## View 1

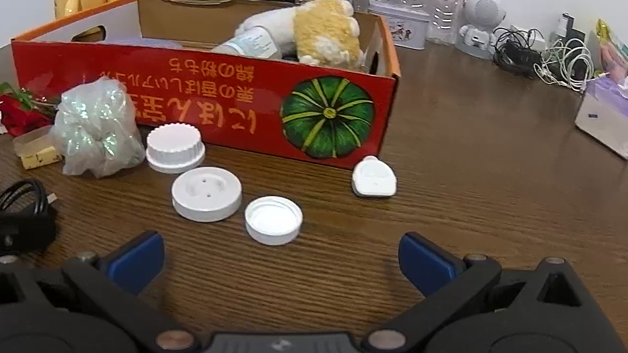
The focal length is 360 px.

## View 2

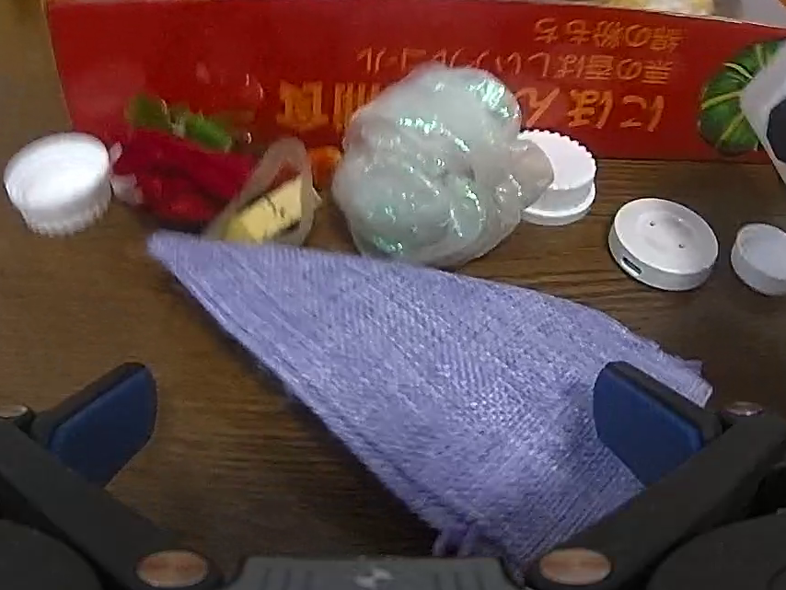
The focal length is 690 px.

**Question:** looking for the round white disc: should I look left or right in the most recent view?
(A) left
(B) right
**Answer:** B

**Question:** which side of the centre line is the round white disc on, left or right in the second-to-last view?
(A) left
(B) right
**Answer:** A

